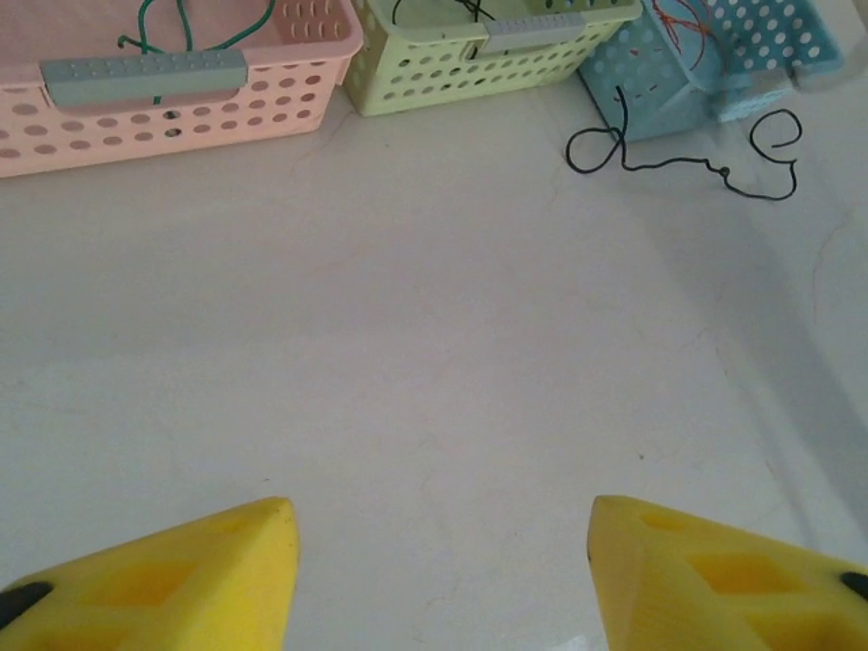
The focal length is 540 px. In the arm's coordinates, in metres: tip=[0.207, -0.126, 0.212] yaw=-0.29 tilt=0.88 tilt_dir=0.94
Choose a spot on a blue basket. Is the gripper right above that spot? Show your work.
Blue basket: pixel (682, 87)
Going straight down, the gripper lands at: (296, 527)
Gap right in the image: about 0.226 m
Gap up in the image: about 0.281 m
Image right, in the arm's axes = (cos(yaw), sin(yaw)) = (cos(-0.29), sin(-0.29)) = (0.958, -0.286)
Image up, in the arm's axes = (-sin(yaw), cos(yaw)) = (0.286, 0.958)
Move = gap right * image right + gap up * image up = 0.226 * (0.958, -0.286) + 0.281 * (0.286, 0.958) = (0.297, 0.205) m
Target = tip + move = (0.207, -0.126) + (0.297, 0.205) = (0.504, 0.079) m
Distance to move = sqrt(0.297^2 + 0.205^2) = 0.361 m
Lined up (within 0.02 m)? 0.361 >= 0.02, so no
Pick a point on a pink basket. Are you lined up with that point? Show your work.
Pink basket: pixel (293, 64)
Going straight down, the gripper lands at: (296, 527)
Gap right in the image: about -0.030 m
Gap up in the image: about 0.208 m
Image right, in the arm's axes = (cos(yaw), sin(yaw)) = (cos(-0.29), sin(-0.29)) = (0.958, -0.286)
Image up, in the arm's axes = (-sin(yaw), cos(yaw)) = (0.286, 0.958)
Move = gap right * image right + gap up * image up = -0.030 * (0.958, -0.286) + 0.208 * (0.286, 0.958) = (0.031, 0.208) m
Target = tip + move = (0.207, -0.126) + (0.031, 0.208) = (0.238, 0.082) m
Distance to move = sqrt(0.031^2 + 0.208^2) = 0.210 m
Lined up (within 0.02 m)? 0.210 >= 0.02, so no
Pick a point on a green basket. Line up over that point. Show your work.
Green basket: pixel (438, 57)
Going straight down, the gripper lands at: (296, 527)
Gap right in the image: about 0.052 m
Gap up in the image: about 0.262 m
Image right, in the arm's axes = (cos(yaw), sin(yaw)) = (cos(-0.29), sin(-0.29)) = (0.958, -0.286)
Image up, in the arm's axes = (-sin(yaw), cos(yaw)) = (0.286, 0.958)
Move = gap right * image right + gap up * image up = 0.052 * (0.958, -0.286) + 0.262 * (0.286, 0.958) = (0.125, 0.236) m
Target = tip + move = (0.207, -0.126) + (0.125, 0.236) = (0.332, 0.110) m
Distance to move = sqrt(0.125^2 + 0.236^2) = 0.267 m
Lined up to begin with (within 0.02 m)? 0.267 >= 0.02, so no
